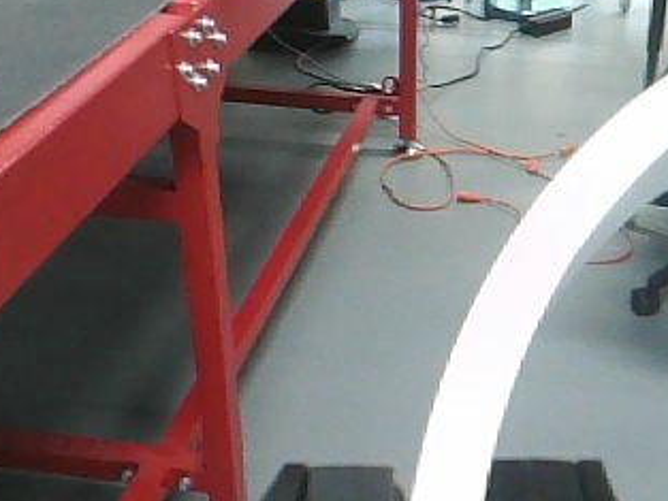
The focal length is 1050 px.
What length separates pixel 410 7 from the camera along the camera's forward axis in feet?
8.485

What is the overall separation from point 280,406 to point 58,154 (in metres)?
1.054

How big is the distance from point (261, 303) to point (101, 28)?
0.840 metres

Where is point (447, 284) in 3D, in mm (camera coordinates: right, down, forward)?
(236, 71, 2187)

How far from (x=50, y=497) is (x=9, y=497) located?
6.1 centimetres

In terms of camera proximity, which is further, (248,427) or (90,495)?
(248,427)

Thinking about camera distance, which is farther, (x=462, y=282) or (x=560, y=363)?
(x=462, y=282)

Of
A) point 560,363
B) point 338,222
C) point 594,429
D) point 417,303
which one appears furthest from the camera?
point 338,222

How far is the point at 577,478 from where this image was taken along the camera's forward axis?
10.1cm

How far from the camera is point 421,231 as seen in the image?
7.881 ft

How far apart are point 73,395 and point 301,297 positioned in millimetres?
496

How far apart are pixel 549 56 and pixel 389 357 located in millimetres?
1810

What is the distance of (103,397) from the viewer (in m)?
1.880

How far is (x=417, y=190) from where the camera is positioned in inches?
101.80

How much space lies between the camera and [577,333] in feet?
6.681

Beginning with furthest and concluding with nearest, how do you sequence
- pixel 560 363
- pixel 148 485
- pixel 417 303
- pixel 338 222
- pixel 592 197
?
pixel 338 222 > pixel 417 303 > pixel 560 363 > pixel 148 485 > pixel 592 197

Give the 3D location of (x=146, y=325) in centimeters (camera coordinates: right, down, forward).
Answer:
(-36.0, 14.4, 207.4)

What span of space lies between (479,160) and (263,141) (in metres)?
0.591

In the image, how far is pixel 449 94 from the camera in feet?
10.412

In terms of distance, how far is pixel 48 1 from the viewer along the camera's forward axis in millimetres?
1152

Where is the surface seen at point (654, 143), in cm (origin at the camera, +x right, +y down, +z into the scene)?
(3.2, -1.1, 10.2)

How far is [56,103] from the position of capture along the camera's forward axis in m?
0.908

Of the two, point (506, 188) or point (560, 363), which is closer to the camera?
point (560, 363)
